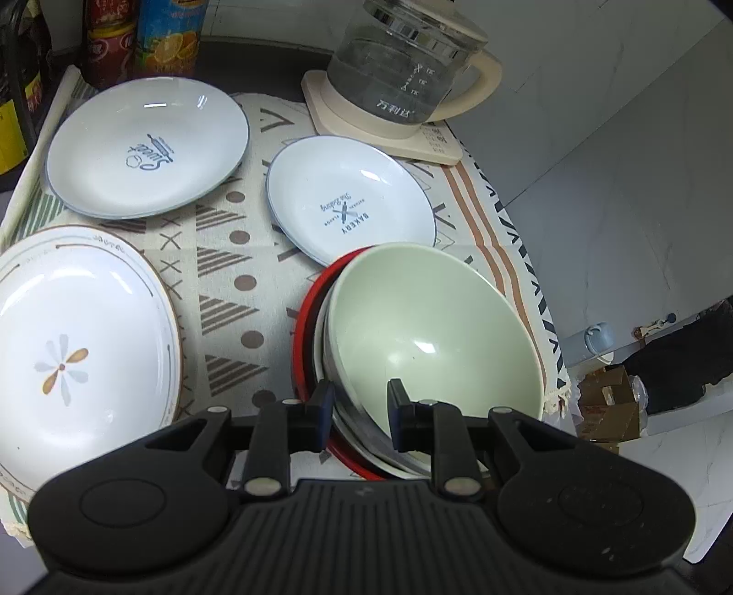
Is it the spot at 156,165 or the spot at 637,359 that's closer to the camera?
The spot at 156,165

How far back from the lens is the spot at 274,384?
24.1 cm

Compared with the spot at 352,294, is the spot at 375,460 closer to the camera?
Yes

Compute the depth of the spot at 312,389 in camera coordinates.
17.2 cm

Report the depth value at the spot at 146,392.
18.8 cm

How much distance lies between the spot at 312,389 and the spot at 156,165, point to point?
26.0 cm

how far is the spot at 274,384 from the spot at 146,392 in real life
9.4 cm

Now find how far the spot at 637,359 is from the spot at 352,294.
160.7 cm

